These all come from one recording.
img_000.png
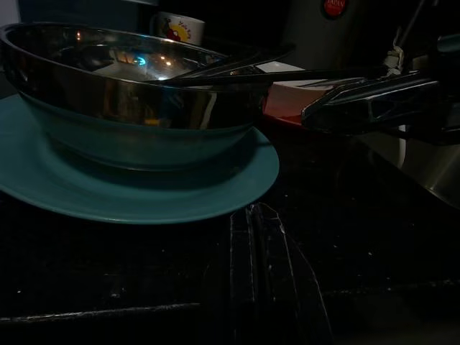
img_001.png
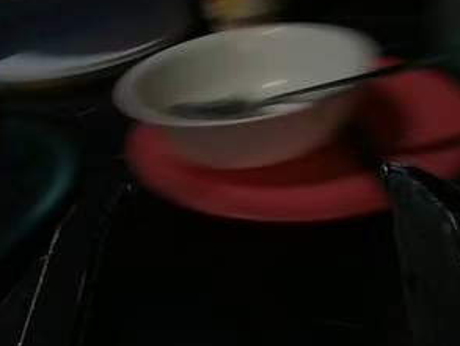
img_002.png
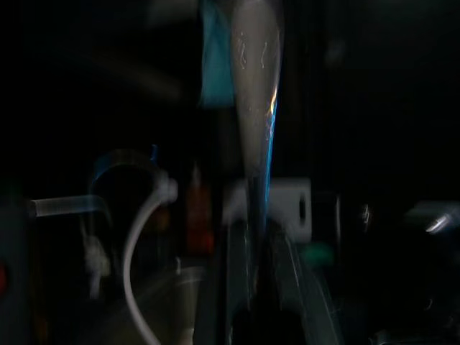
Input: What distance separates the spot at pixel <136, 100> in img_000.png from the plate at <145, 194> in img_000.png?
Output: Straight line: 6.1 cm.
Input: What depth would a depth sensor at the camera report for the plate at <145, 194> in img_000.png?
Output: 18.0 cm from the camera.
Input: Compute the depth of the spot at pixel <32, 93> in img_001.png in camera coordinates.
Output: Roughly 55.1 cm from the viewpoint.
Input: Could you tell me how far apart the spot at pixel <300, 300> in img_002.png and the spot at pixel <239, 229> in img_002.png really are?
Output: approx 2.9 cm
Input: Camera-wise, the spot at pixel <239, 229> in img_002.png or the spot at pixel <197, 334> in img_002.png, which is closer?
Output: Looks like the spot at pixel <197, 334> in img_002.png.
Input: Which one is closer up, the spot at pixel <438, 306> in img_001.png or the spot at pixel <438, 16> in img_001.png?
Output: The spot at pixel <438, 306> in img_001.png is nearer the lens.
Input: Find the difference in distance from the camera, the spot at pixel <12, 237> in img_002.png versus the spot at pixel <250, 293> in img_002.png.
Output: Estimated 29.1 cm.
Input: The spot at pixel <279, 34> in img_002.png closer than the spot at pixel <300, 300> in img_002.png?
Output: no
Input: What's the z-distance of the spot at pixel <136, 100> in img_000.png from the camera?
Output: Close to 14.4 cm.
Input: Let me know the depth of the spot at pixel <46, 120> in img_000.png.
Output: 16.8 cm.
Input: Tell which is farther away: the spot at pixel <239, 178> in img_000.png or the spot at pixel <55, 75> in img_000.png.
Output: The spot at pixel <239, 178> in img_000.png is the farther one.
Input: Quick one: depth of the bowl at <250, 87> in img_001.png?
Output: Estimated at 42.7 cm.
